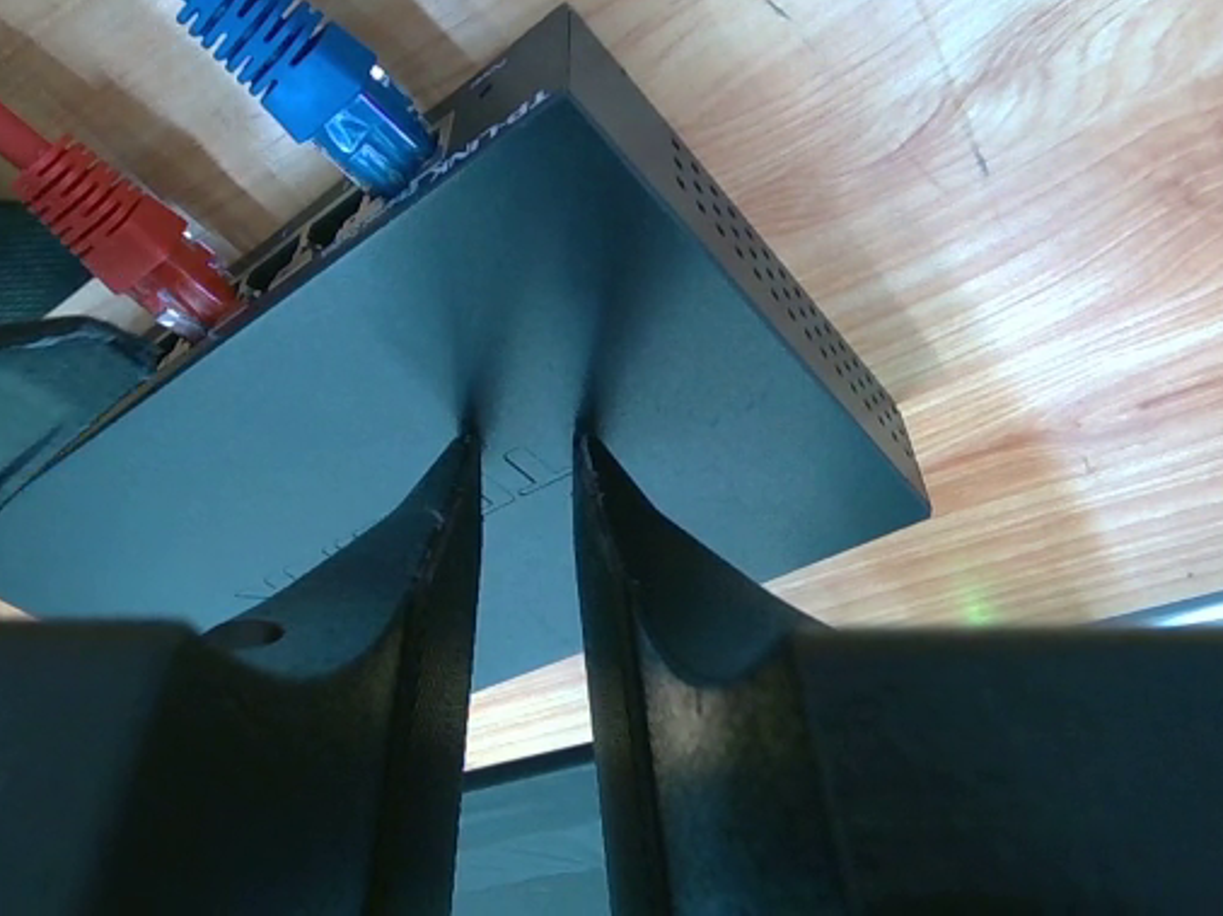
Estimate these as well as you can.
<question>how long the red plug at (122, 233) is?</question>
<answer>The length of the red plug at (122, 233) is about 3 cm.</answer>
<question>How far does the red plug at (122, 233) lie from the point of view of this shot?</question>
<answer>From the viewpoint of this photo, the red plug at (122, 233) is 13 cm away.</answer>
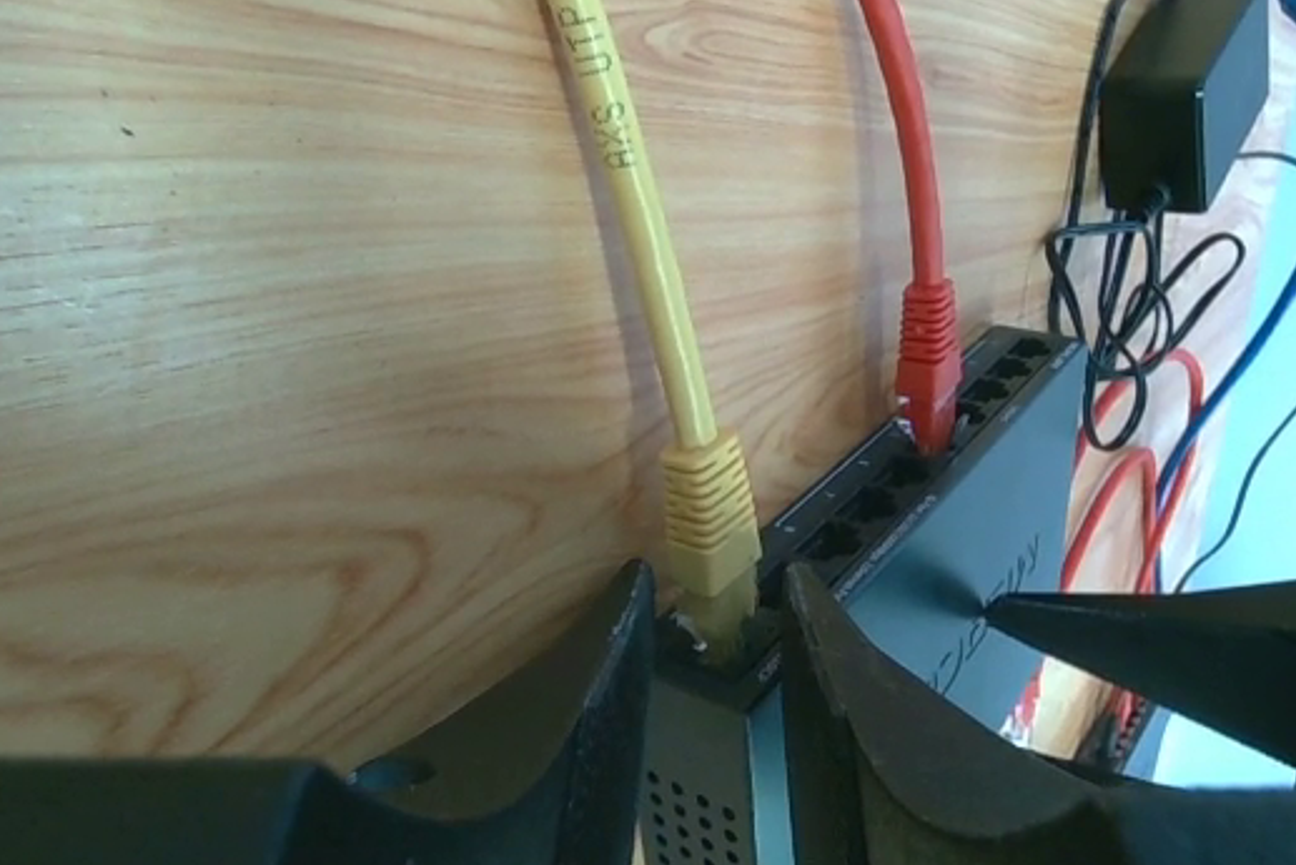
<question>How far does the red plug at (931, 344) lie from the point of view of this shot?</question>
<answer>From the viewpoint of this photo, the red plug at (931, 344) is 19 cm away.</answer>
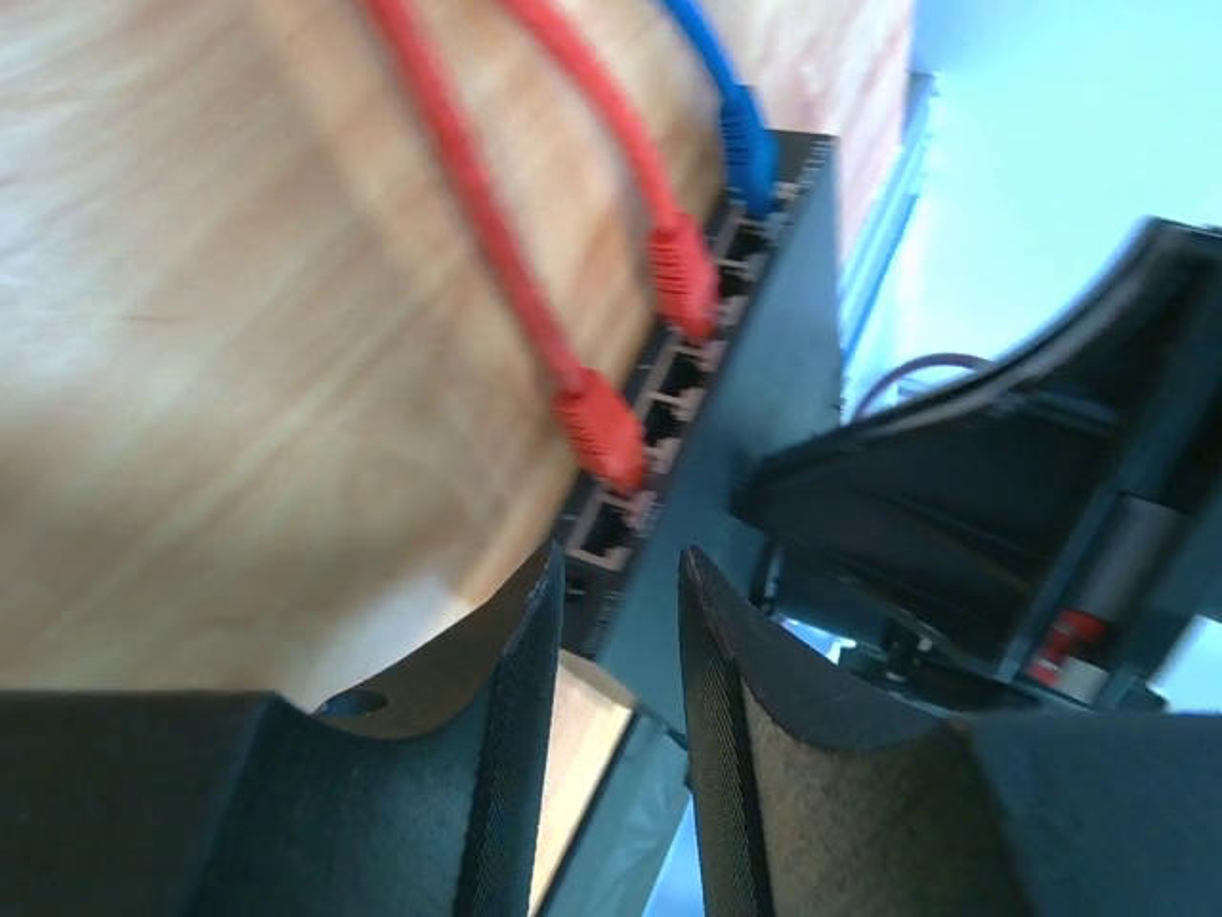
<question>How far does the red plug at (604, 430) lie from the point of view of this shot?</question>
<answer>From the viewpoint of this photo, the red plug at (604, 430) is 15 cm away.</answer>
